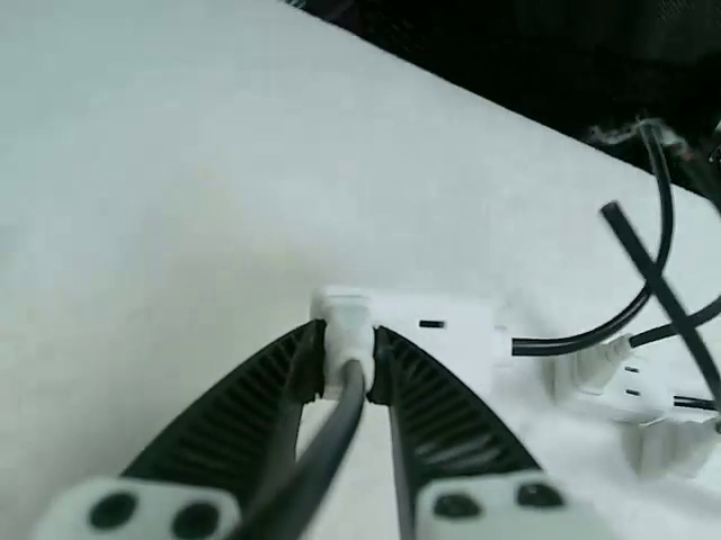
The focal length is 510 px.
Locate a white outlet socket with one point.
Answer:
[441,343]

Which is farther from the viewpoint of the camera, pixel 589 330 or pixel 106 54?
pixel 106 54

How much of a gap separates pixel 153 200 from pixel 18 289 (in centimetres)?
8.7

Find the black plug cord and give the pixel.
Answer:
(327,446)

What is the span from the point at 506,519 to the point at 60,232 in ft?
1.001

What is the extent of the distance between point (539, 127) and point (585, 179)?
0.163 feet

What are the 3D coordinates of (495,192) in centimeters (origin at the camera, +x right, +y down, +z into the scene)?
(9.1, -4.5, 33.0)

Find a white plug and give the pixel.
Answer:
(343,321)

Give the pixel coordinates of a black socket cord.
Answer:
(563,341)

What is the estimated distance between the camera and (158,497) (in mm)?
73

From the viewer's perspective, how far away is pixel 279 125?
1.152 feet

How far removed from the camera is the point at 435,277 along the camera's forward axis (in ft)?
0.968

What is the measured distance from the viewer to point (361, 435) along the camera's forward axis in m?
0.246

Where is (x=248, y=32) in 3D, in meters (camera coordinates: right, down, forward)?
(-0.082, -0.180, 0.400)

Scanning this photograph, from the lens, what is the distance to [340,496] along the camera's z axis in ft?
0.766

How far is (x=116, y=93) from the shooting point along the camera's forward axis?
1.176 feet

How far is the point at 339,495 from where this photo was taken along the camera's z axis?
23.4 centimetres

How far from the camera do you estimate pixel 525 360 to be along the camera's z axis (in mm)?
273

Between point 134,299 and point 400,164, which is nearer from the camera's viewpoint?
point 134,299

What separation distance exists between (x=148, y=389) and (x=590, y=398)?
0.714 ft

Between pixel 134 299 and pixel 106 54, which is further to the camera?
pixel 106 54
